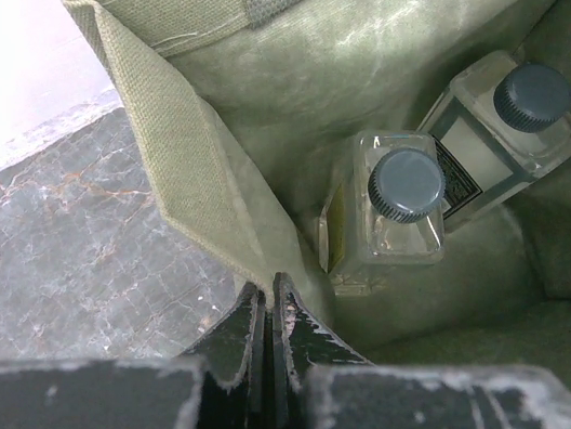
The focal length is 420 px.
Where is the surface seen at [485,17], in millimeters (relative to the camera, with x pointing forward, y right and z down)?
(200, 94, -92)

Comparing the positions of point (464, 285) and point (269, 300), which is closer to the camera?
point (269, 300)

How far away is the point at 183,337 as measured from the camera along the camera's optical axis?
350 millimetres

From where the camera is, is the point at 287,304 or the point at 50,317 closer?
the point at 287,304

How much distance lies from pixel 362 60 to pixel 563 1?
14.0cm

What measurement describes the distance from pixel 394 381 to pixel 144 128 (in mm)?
98

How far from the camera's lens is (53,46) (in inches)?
12.47

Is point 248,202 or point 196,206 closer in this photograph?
point 196,206

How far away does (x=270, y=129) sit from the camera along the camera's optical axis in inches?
8.07

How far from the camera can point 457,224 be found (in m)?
0.330

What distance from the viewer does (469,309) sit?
35.3 cm

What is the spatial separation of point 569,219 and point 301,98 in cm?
20.8

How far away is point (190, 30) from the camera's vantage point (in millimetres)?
130

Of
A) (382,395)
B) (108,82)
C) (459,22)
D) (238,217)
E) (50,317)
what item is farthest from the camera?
(108,82)

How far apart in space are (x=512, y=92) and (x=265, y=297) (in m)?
0.187

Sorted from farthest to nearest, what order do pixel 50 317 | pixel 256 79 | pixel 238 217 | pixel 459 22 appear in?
pixel 50 317, pixel 459 22, pixel 256 79, pixel 238 217

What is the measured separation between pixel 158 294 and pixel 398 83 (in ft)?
0.846

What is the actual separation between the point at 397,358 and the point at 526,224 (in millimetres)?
149

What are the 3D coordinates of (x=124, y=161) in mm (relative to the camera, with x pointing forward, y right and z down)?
(392, -150, -49)

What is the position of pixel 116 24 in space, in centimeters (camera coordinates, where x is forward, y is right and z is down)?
(11.0, -4.4, -5.0)

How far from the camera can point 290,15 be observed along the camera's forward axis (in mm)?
145

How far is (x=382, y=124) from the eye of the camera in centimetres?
25.0

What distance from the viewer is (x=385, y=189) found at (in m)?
0.199
